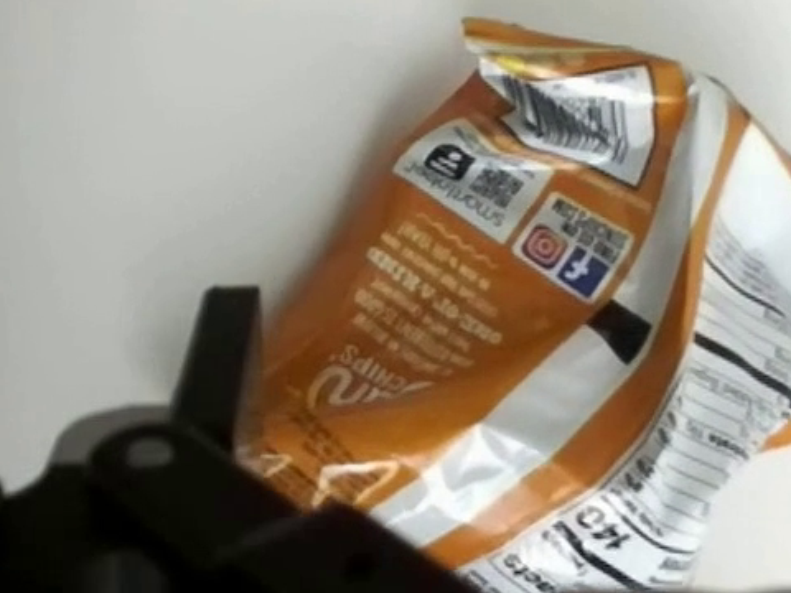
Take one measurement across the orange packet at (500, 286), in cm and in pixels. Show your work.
Actual size ~ 9.9 cm
Endpoints: (358, 193), (758, 456)
Size in pixels = sqrt((758 - 358)**2 + (456 - 193)**2) = 479 px
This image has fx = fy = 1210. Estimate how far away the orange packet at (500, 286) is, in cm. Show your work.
Distance = focal length * actual size / size in pixels = 1210 * 9.9 / 479 = 25.0 cm
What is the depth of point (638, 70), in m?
0.241
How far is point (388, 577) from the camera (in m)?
0.090
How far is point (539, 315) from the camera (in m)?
0.250
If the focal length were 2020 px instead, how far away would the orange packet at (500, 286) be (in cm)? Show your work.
Distance = focal length * actual size / size in pixels = 2020 * 9.9 / 479 = 41.7 cm
